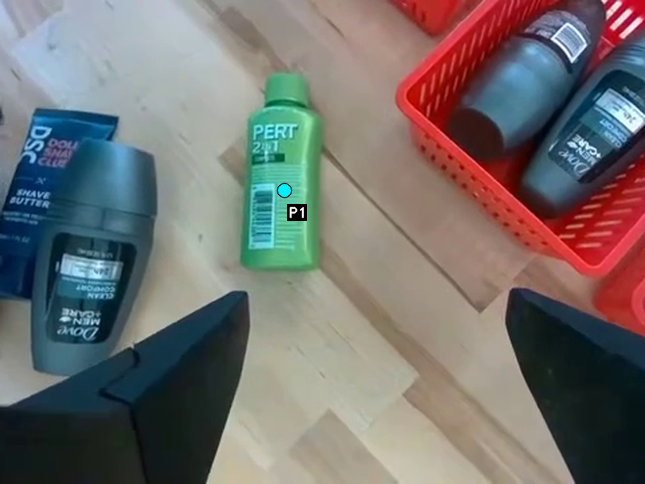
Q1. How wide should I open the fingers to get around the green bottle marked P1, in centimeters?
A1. 3.5 cm.

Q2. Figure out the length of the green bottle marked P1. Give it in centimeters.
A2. 9.8 cm.

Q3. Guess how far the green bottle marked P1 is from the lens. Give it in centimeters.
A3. 20.7 cm.

